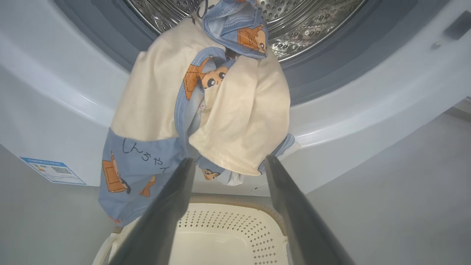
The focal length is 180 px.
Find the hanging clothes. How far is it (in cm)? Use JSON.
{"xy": [228, 110], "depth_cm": 18.6}
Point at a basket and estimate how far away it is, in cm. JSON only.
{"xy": [228, 228], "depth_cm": 36.6}
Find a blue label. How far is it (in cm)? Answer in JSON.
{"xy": [53, 170], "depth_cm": 29.6}
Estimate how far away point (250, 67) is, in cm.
20.5
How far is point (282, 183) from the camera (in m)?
0.08
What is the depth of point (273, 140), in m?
0.22
